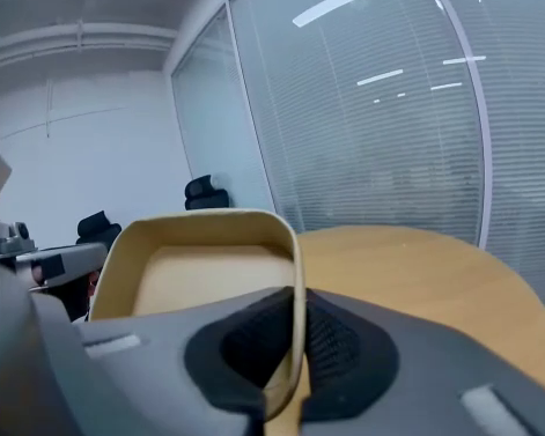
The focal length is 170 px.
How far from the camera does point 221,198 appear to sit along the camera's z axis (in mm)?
1398

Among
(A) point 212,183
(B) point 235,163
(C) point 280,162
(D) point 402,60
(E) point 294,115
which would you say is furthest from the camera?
(A) point 212,183

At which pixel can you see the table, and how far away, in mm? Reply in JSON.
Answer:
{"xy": [447, 266], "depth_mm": 335}

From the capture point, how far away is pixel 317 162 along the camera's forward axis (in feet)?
2.695

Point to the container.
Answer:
[205,271]

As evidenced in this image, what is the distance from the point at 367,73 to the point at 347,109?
17.5cm

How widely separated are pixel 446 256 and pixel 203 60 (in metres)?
1.928

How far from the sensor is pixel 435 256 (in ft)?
1.280

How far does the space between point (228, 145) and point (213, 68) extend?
0.623 m

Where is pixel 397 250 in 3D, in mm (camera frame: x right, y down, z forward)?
(412, 118, 494)

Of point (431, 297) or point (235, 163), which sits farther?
point (235, 163)

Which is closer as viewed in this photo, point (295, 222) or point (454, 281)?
point (454, 281)

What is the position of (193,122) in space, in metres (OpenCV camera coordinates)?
(-0.756, -0.868, 1.447)

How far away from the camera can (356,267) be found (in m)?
0.496

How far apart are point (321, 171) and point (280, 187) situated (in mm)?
296

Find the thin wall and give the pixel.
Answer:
(295,300)

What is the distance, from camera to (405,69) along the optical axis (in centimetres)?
40.2

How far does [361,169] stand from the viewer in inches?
27.13

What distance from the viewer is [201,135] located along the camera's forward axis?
1.425m

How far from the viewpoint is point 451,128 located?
1.256 feet
